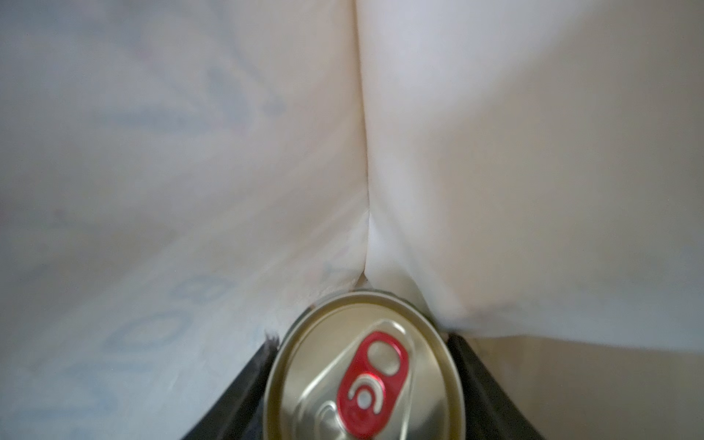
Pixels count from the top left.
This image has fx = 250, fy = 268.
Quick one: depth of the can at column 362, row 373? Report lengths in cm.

6.9 centimeters

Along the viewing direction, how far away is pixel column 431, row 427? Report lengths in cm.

6.8 centimeters

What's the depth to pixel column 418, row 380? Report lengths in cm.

7.0 centimeters

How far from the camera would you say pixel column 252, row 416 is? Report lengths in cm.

8.3 centimeters

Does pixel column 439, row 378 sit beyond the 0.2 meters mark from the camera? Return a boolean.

False

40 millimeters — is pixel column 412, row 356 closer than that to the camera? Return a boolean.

False

